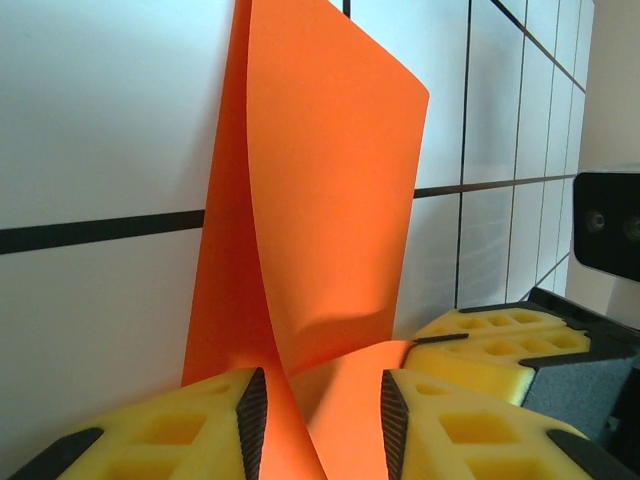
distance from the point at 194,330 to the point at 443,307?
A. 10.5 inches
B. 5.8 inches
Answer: B
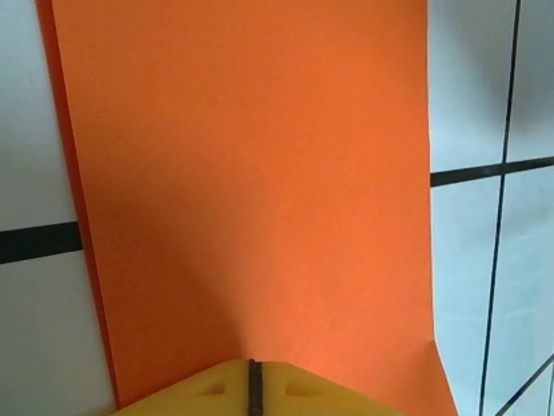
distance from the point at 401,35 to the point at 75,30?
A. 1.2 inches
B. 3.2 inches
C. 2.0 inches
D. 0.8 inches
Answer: B
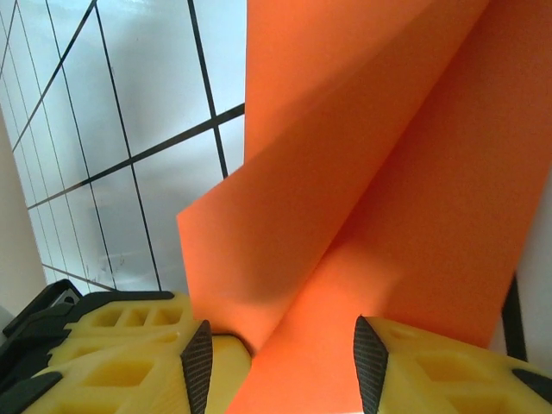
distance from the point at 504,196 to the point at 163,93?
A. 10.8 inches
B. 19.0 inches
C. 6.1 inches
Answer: C
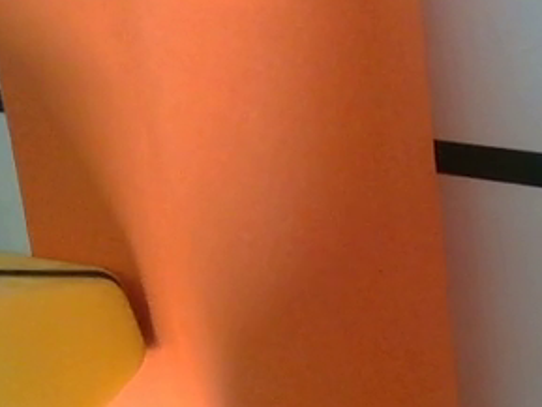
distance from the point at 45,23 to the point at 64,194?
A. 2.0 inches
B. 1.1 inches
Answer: B
